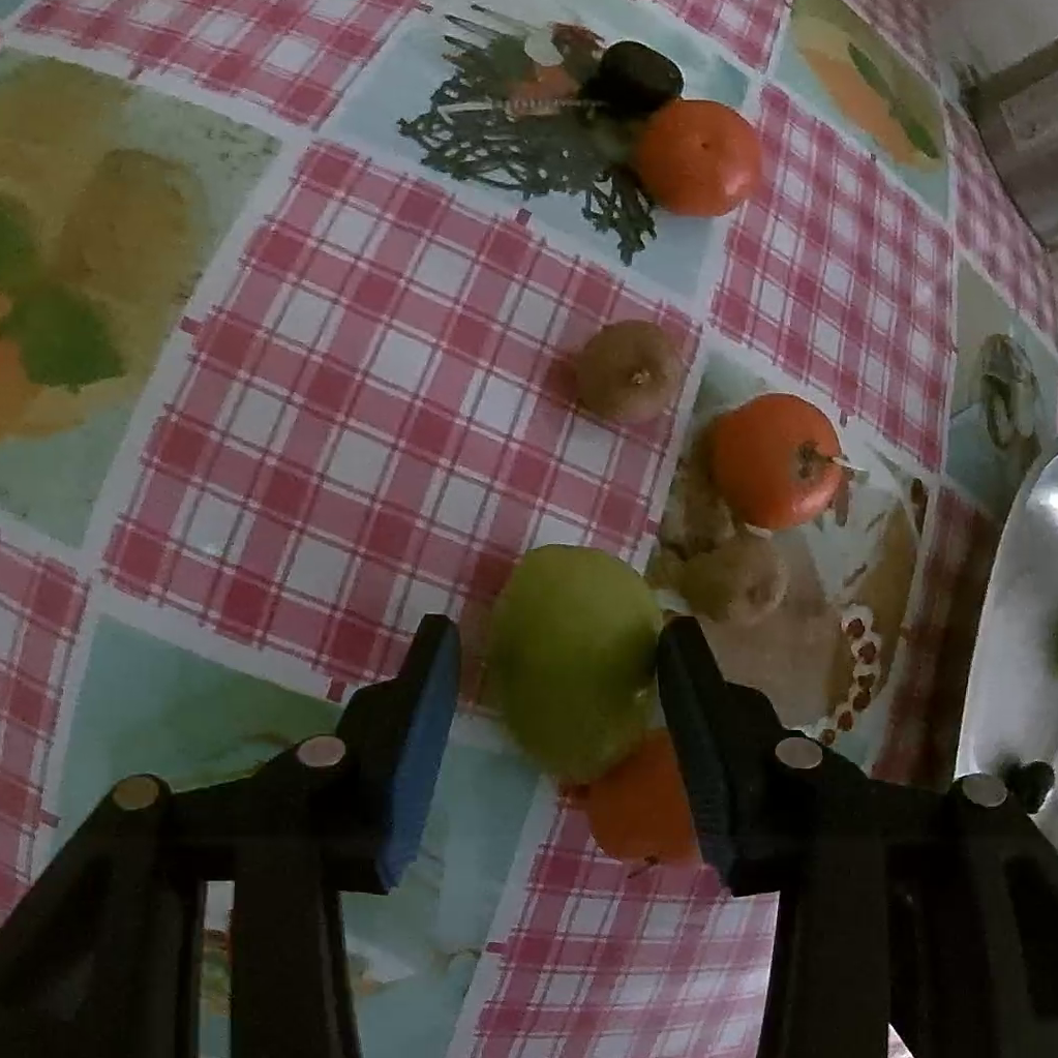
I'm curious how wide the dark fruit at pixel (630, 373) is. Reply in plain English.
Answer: About 26 millimetres across.
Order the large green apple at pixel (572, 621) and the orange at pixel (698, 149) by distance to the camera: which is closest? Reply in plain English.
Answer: Looks like the large green apple.
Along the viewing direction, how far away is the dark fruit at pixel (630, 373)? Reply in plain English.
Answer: Maybe 145 millimetres.
